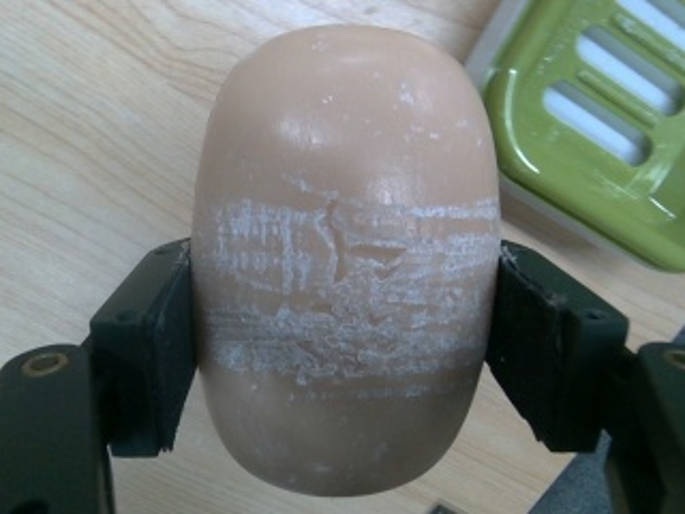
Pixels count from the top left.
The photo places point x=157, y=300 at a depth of 0.070m.
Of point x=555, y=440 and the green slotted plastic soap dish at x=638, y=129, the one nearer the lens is point x=555, y=440.
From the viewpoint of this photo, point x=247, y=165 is 0.073m away.
